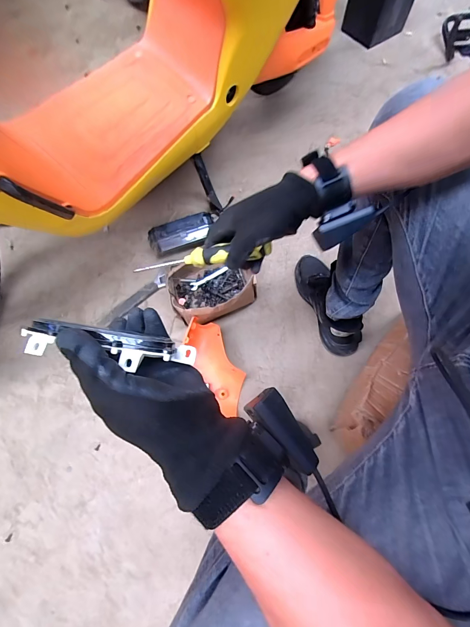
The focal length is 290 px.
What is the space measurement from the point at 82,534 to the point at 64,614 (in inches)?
5.02

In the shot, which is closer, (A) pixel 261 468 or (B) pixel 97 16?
(A) pixel 261 468

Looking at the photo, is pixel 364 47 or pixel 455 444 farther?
pixel 364 47

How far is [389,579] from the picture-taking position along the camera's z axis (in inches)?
6.93

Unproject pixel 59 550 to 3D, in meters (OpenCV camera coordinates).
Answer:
(-0.349, 0.471, 0.572)

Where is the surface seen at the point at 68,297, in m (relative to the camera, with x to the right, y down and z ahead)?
(-0.444, -0.044, 0.767)

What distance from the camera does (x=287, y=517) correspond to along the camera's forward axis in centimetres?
18.1

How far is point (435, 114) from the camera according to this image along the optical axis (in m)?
0.285

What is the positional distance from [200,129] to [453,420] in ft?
2.368

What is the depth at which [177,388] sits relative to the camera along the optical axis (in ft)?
0.714

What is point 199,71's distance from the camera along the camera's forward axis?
0.671 meters

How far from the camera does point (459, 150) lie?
292mm

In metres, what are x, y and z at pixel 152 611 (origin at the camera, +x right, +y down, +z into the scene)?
(-0.157, 0.569, 0.549)

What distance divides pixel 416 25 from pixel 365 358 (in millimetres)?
1246

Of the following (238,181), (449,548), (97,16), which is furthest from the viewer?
(97,16)

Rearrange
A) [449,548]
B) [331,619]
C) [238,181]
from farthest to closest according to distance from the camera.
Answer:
[238,181] → [449,548] → [331,619]

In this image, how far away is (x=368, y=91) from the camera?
1.015 metres

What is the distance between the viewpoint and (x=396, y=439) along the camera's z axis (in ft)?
1.080

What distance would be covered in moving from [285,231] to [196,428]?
0.251 metres

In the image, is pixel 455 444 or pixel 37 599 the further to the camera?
pixel 37 599

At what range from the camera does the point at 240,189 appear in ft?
3.025

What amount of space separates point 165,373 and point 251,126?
100.9cm

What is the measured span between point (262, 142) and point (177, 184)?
0.337m
